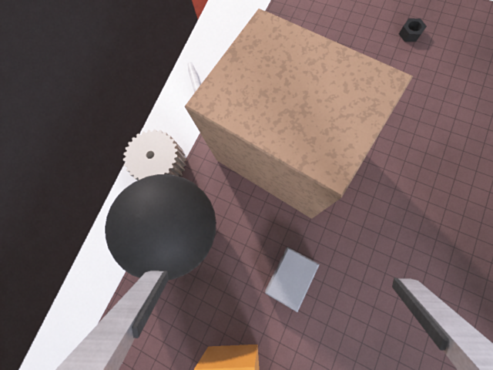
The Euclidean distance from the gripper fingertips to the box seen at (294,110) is 7.6 centimetres.
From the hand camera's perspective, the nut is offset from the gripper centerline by 13.2 centimetres up.
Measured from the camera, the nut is 21.6 centimetres away.
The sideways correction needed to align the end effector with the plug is 6.5 centimetres to the left.
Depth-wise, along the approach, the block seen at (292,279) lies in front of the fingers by 5.6 centimetres.
